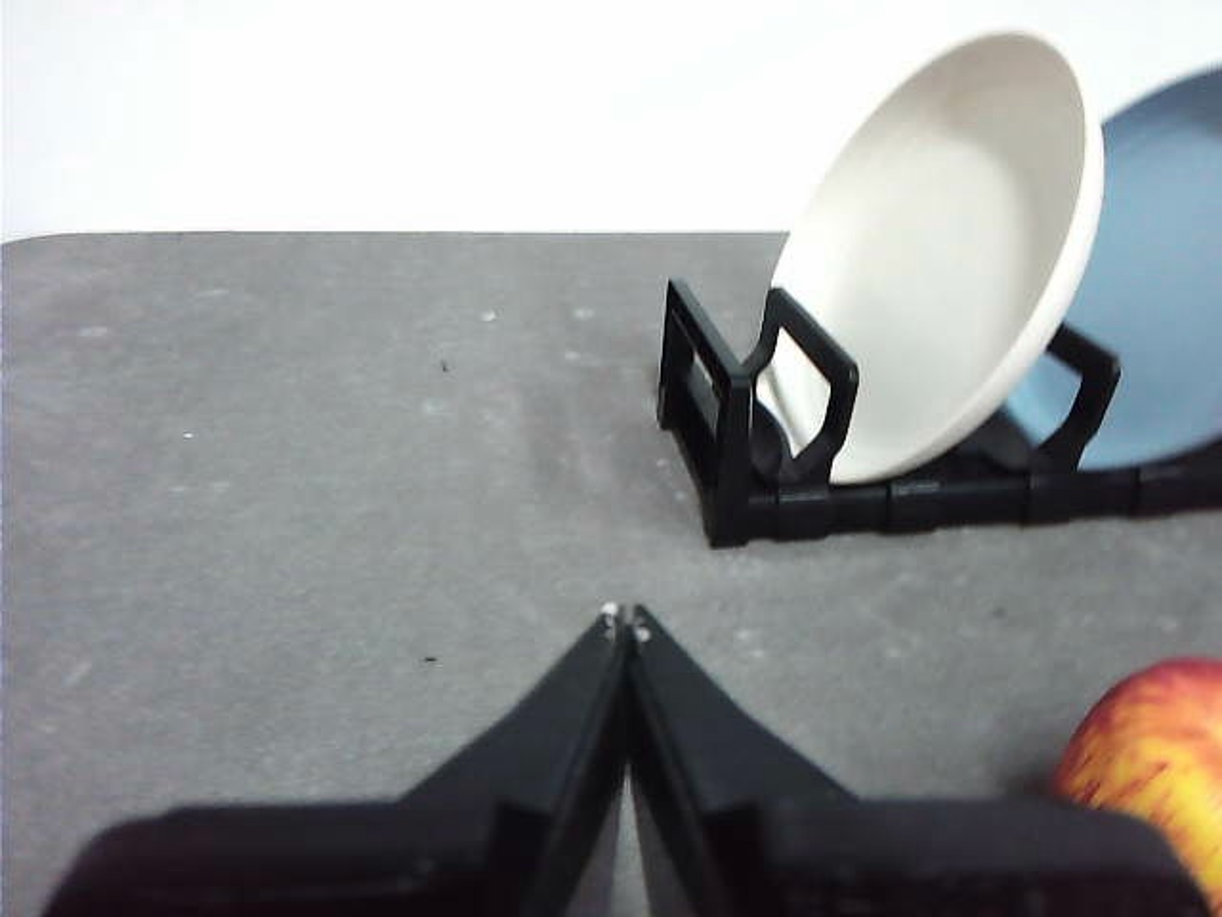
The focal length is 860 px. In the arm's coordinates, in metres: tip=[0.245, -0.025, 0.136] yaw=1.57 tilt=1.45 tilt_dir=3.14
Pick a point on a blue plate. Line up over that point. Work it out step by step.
Blue plate: at (1167, 285)
Going straight down, the gripper lands: below the picture
Gap right in the picture: about 0.258 m
Gap up in the picture: about 0.312 m
Picture right, in the arm's axes = (cos(yaw), sin(yaw)) = (cos(1.57), sin(1.57)) = (0.001, 1.000)
Picture up, in the arm's axes = (-sin(yaw), cos(yaw)) = (-1.000, 0.001)
Move = gap right * picture right + gap up * picture up = 0.258 * (0.001, 1.000) + 0.312 * (-1.000, 0.001) = (-0.312, 0.258) m
Goal = tip + move = (0.245, -0.025) + (-0.312, 0.258) = (-0.067, 0.233) m
Length of the move = sqrt((-0.312)^2 + 0.258^2) = 0.405 m
Already lined up (within 0.02 m)? 0.405 >= 0.02, so no
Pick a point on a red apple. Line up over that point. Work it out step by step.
Red apple: at (1154, 765)
Going straight down, the gripper lands: below the picture
Gap right in the picture: about 0.119 m
Gap up in the picture: about 0.044 m
Picture right, in the arm's axes = (cos(yaw), sin(yaw)) = (cos(1.57), sin(1.57)) = (0.001, 1.000)
Picture up, in the arm's axes = (-sin(yaw), cos(yaw)) = (-1.000, 0.001)
Move = gap right * picture right + gap up * picture up = 0.119 * (0.001, 1.000) + 0.044 * (-1.000, 0.001) = (-0.044, 0.119) m
Goal = tip + move = (0.245, -0.025) + (-0.044, 0.119) = (0.201, 0.094) m
Length of the move = sqrt((-0.044)^2 + 0.119^2) = 0.127 m
Already lined up (within 0.02 m)? 0.127 >= 0.02, so no
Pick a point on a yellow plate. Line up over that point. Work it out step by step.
Yellow plate: at (948, 256)
Going straight down, the gripper lands: below the picture
Gap right in the picture: about 0.145 m
Gap up in the picture: about 0.299 m
Picture right, in the arm's axes = (cos(yaw), sin(yaw)) = (cos(1.57), sin(1.57)) = (0.001, 1.000)
Picture up, in the arm's axes = (-sin(yaw), cos(yaw)) = (-1.000, 0.001)
Move = gap right * picture right + gap up * picture up = 0.145 * (0.001, 1.000) + 0.299 * (-1.000, 0.001) = (-0.299, 0.145) m
Goal = tip + move = (0.245, -0.025) + (-0.299, 0.145) = (-0.054, 0.120) m
Length of the move = sqrt((-0.299)^2 + 0.145^2) = 0.332 m
Already lined up (within 0.02 m)? 0.332 >= 0.02, so no
